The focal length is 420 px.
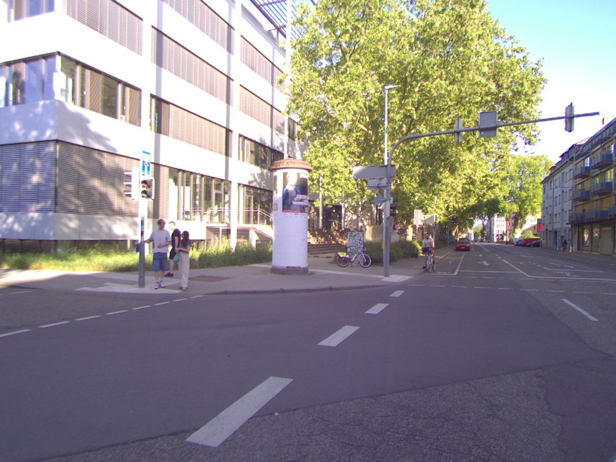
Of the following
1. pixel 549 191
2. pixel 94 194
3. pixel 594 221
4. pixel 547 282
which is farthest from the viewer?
pixel 549 191

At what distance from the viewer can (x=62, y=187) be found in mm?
18691

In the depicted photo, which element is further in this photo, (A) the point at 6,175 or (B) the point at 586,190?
(B) the point at 586,190

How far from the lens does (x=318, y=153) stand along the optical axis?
73.7ft

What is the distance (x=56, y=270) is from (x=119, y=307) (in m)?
7.49

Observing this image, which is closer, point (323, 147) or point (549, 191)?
point (323, 147)

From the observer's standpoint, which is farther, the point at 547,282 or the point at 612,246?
the point at 612,246

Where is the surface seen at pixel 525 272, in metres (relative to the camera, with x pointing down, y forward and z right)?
(1.77, 18.89, 9.67)

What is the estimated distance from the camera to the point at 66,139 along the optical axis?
18744 mm

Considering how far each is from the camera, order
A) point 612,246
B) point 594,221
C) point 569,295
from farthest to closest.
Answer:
1. point 594,221
2. point 612,246
3. point 569,295

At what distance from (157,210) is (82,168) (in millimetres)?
5457

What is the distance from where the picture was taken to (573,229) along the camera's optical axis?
6066cm

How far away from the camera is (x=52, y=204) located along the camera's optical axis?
1835cm

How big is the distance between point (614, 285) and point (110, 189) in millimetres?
21579

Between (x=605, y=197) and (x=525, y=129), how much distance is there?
31.3 meters

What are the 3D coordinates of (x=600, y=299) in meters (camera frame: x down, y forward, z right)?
(1.62, 10.43, 7.16)

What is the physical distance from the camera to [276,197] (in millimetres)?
15768

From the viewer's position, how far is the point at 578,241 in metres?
57.2

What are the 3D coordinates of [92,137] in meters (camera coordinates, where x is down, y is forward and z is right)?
(-4.29, 19.98, -10.31)

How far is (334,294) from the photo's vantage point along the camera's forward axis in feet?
35.7

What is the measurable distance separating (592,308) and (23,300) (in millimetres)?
11959

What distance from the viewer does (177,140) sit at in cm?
2587

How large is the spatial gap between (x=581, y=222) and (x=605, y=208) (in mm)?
14159
